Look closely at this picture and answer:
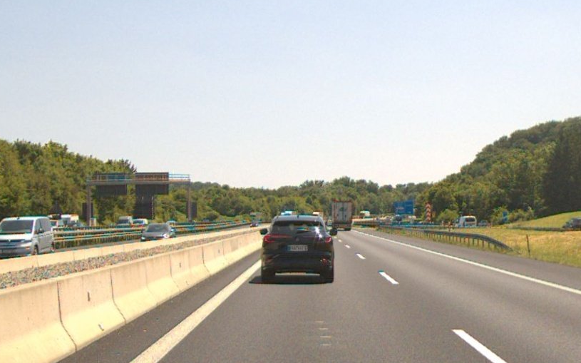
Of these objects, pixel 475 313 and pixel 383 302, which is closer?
pixel 475 313

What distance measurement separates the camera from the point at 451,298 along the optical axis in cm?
2255

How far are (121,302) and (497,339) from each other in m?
5.71

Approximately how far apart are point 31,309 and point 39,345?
0.37 meters

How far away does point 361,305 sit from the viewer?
2054cm

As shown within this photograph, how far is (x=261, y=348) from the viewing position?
44.6ft

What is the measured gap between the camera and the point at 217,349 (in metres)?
13.5

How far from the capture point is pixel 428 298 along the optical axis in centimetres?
2248

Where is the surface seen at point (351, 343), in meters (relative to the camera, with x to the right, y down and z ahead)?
(0.76, 1.93, 14.34)

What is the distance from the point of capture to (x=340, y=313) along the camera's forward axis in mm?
18735

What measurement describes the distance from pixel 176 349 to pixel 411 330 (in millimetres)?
3876

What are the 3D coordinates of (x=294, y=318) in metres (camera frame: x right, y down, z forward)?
(0.06, 2.04, 17.93)

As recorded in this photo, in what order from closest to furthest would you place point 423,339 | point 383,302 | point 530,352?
1. point 530,352
2. point 423,339
3. point 383,302

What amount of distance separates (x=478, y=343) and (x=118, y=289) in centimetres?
576

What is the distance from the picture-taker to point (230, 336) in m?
15.3

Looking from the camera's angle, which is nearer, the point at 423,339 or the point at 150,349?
the point at 150,349

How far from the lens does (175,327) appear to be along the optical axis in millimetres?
16219

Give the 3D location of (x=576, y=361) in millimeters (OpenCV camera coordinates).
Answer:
(3160, 1898, 12546)

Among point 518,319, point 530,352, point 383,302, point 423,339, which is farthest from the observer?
point 383,302

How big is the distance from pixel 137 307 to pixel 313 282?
998 cm

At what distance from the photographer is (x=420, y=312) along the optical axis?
1886 cm

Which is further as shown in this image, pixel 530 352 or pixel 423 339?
pixel 423 339

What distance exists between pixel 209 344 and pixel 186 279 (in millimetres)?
11433
